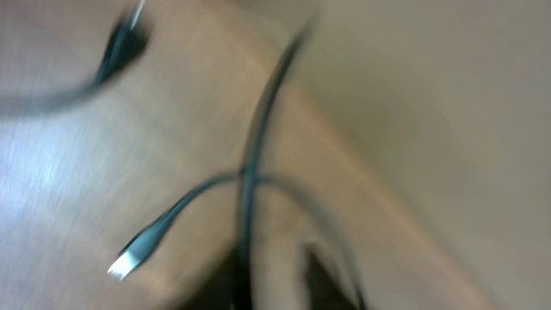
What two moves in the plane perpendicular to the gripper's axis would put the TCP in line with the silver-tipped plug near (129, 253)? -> left 9.1 centimetres; down 5.9 centimetres
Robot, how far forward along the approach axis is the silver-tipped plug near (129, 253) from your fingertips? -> approx. 5.8 centimetres
